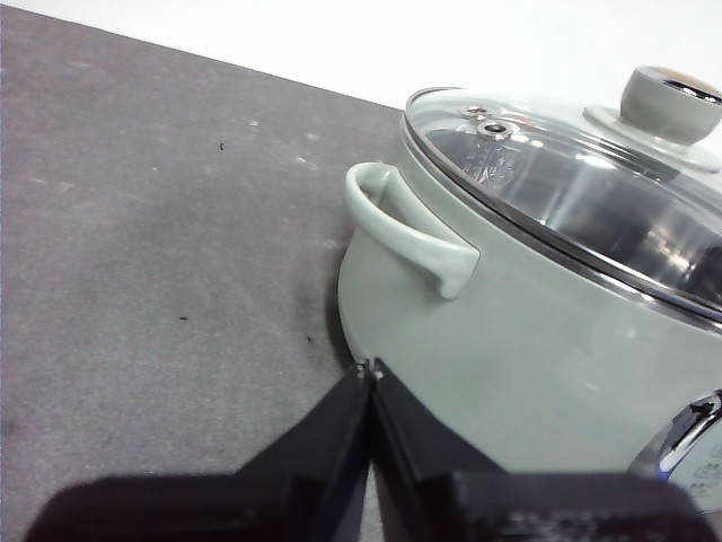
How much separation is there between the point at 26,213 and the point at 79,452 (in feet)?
0.606

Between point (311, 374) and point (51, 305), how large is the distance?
0.143 meters

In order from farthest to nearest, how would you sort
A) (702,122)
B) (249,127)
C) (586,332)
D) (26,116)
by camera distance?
1. (249,127)
2. (26,116)
3. (702,122)
4. (586,332)

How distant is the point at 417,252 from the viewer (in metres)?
0.209

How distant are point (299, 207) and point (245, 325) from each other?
0.530 ft

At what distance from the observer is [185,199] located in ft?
1.293

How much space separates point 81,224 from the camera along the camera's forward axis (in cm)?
33.4

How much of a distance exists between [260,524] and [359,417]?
0.053 meters

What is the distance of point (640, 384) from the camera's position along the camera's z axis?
0.186 meters

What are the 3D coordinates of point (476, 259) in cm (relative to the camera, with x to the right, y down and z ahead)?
(4.3, -0.5, 20.6)

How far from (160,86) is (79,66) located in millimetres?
81

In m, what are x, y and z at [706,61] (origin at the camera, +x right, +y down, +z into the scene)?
(0.543, -0.338, 0.825)

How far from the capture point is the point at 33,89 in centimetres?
46.7

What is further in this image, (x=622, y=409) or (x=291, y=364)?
(x=291, y=364)

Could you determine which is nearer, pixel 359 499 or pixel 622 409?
pixel 359 499

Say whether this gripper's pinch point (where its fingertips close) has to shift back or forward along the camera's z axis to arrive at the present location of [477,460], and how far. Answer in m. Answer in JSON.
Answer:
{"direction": "back", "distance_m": 0.050}

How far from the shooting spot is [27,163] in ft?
1.220

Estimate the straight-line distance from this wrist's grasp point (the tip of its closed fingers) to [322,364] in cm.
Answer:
16.9

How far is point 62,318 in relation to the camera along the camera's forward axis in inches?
10.59

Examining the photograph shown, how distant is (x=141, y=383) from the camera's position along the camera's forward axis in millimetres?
252

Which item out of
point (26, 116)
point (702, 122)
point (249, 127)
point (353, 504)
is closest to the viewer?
point (353, 504)

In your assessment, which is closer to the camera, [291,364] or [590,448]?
[590,448]

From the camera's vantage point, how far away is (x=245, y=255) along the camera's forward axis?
0.360 metres

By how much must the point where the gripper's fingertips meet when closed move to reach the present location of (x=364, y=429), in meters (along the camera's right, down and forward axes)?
(-0.001, 0.007, -0.022)

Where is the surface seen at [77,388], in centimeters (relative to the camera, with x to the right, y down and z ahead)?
(-13.6, 5.5, 23.9)

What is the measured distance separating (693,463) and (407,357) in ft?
0.391

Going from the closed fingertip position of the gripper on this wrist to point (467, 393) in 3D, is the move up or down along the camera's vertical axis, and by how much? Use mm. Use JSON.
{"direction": "down", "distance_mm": 26}
